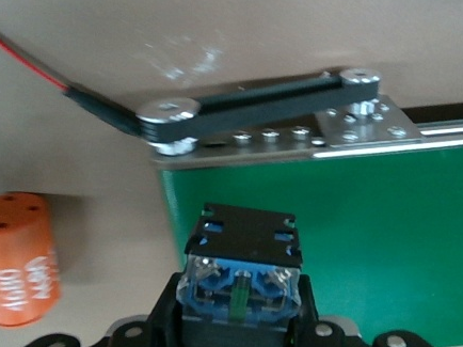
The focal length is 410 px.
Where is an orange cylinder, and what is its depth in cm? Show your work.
Pixel: (14, 258)
Opposite edges: (0, 194), (32, 323)
Span in pixels = √((32 − 0)² + (323 − 194)²) = 133 px
Real span ≈ 9.0 cm
Depth = focal length × real span ÷ span in pixels = 410 × 9.0 ÷ 133 = 27.7 cm
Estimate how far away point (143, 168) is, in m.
0.279
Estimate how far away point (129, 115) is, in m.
0.261
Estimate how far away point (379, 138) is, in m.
0.208
